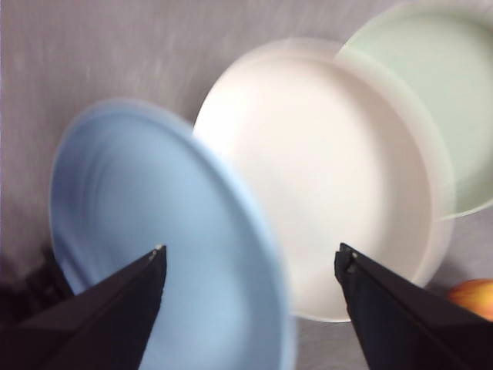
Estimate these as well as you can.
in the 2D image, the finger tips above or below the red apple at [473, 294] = Above
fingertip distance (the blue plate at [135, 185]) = 10.2 cm
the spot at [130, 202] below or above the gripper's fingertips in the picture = Above
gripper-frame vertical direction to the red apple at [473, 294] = Down
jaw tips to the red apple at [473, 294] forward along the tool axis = 14.4 cm
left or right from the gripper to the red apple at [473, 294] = Right
